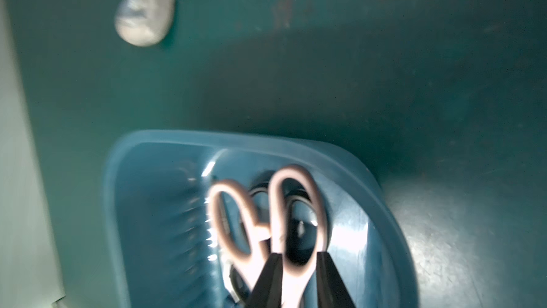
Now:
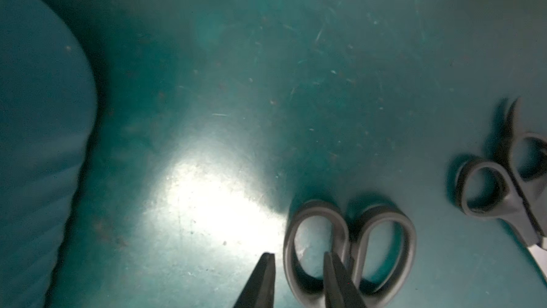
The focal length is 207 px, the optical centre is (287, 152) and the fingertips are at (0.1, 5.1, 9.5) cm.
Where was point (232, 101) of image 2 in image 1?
[503, 154]
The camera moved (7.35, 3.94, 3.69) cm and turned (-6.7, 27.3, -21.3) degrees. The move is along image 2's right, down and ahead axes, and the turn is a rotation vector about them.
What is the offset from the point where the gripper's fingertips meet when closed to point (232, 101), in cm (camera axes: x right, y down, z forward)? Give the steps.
Match in image 1: (503, 154)
Lens distortion: small
Without the rotation = (503, 154) rotated by (6.7, -27.3, 21.3) degrees = (352, 175)
Shift in x = 352 - 232 = 120 px
Pixels from centre = 352 - 287 = 65 px
Depth = (focal length · move right - pixels from centre · move ahead) / shift = (207 · 7.35 - 65 · 3.69) / 120 = (1521.45 - 239.85) / 120 = 1281.6 / 120 = 10.7 cm
Right of the camera = (x - centre x) · depth / focal length = (232 - 287) · 10.7 / 207 = -2.8 cm
Down from the camera = (y - centre y) · depth / focal length = (101 - 152) · 10.7 / 207 = -2.6 cm
Offset = (right, down, depth) - fingertips = (-2.8, -2.6, 10.7) - (0.1, 5.1, 9.5) = (-2.9, -7.7, 1.2) cm
If I closed now, would that point be between the fingertips? no
